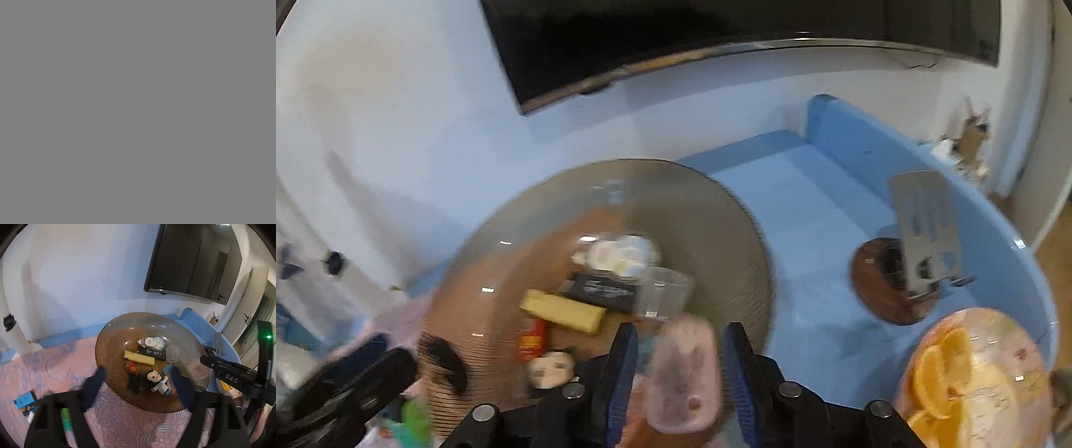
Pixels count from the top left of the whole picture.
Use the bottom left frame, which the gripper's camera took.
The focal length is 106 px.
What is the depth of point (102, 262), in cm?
21.2
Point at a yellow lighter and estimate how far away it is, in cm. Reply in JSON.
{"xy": [139, 358], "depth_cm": 25.9}
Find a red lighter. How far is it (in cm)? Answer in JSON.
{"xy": [132, 368], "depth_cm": 23.7}
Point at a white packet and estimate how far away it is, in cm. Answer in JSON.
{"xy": [152, 342], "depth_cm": 29.8}
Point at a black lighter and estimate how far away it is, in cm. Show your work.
Position in the image: (151, 353)
Edge pixels: (136, 351), (165, 356)
Size in the image = √((165 − 136)² + (356 − 351)²) = 29 px
Real size ≈ 8.1 cm
Depth = focal length × real size ÷ size in the image = 106 × 8.1 ÷ 29 = 29.6 cm
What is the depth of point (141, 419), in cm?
16.3
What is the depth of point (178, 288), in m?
0.270
